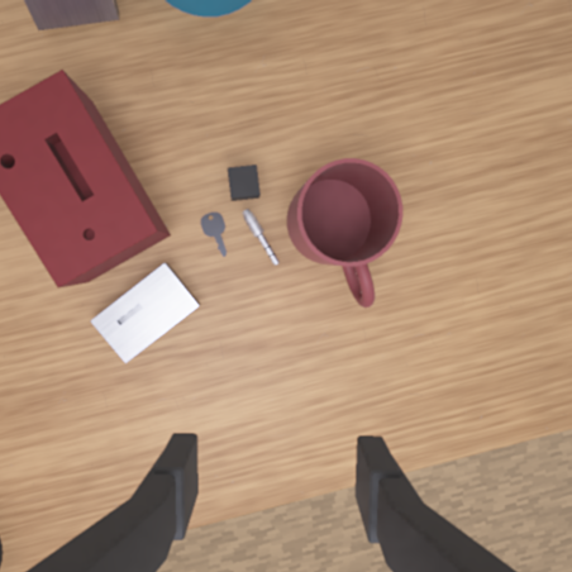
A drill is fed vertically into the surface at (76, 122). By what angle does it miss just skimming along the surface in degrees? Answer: Around 90°
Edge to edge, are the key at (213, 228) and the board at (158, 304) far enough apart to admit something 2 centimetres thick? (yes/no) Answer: Yes
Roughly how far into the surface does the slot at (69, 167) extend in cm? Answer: Around 2 centimetres
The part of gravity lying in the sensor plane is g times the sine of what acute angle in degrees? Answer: Around 6°
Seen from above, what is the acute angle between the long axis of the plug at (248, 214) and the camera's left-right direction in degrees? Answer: Around 59°
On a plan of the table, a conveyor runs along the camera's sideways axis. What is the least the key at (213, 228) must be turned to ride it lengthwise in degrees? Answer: Around 71°
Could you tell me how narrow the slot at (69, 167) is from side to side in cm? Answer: Around 1 centimetre
